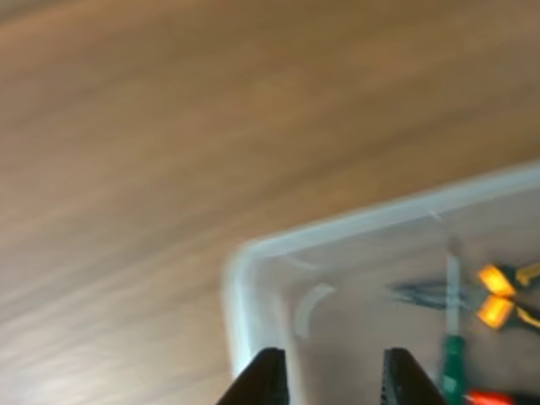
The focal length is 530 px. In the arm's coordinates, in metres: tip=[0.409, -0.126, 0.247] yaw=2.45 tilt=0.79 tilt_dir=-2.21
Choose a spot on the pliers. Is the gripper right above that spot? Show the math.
Pliers: at (497, 312)
Where the gripper would land: (355, 368)
Gap right in the picture ≈ 0.094 m
Gap up in the picture ≈ 0.036 m
Picture right, in the arm's axes = (cos(yaw), sin(yaw)) = (cos(2.45), sin(2.45)) = (-0.770, 0.638)
Picture up, in the arm's axes = (-sin(yaw), cos(yaw)) = (-0.638, -0.770)
Move = gap right × picture right + gap up × picture up = 0.094 × (-0.770, 0.638) + 0.036 × (-0.638, -0.770) = (-0.095, 0.032) m
Target = tip + move = (0.409, -0.126) + (-0.095, 0.032) = (0.314, -0.094) m
Distance to move = √((-0.095)² + 0.032²) = 0.100 m
Lined up (within 0.02 m)? 0.100 ≥ 0.02, so no
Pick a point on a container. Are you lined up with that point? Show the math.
Container: at (245, 291)
Where the gripper would land: (355, 368)
Gap right in the picture ≈ -0.055 m
Gap up in the picture ≈ 0.036 m
Picture right, in the arm's axes = (cos(yaw), sin(yaw)) = (cos(2.45), sin(2.45)) = (-0.770, 0.638)
Picture up, in the arm's axes = (-sin(yaw), cos(yaw)) = (-0.638, -0.770)
Move = gap right × picture right + gap up × picture up = -0.055 × (-0.770, 0.638) + 0.036 × (-0.638, -0.770) = (0.019, -0.063) m
Target = tip + move = (0.409, -0.126) + (0.019, -0.063) = (0.428, -0.189) m
Distance to move = √(0.019² + (-0.063)²) = 0.066 m
Lined up (within 0.02 m)? 0.066 ≥ 0.02, so no
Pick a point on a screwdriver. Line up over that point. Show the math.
Screwdriver: at (452, 339)
Where the gripper would land: (355, 368)
Gap right in the picture ≈ 0.064 m
Gap up in the picture ≈ 0.019 m
Picture right, in the arm's axes = (cos(yaw), sin(yaw)) = (cos(2.45), sin(2.45)) = (-0.770, 0.638)
Picture up, in the arm's axes = (-sin(yaw), cos(yaw)) = (-0.638, -0.770)
Move = gap right × picture right + gap up × picture up = 0.064 × (-0.770, 0.638) + 0.019 × (-0.638, -0.770) = (-0.061, 0.026) m
Target = tip + move = (0.409, -0.126) + (-0.061, 0.026) = (0.348, -0.100) m
Distance to move = √((-0.061)² + 0.026²) = 0.066 m
Lined up before the move (within 0.02 m)? 0.066 ≥ 0.02, so no
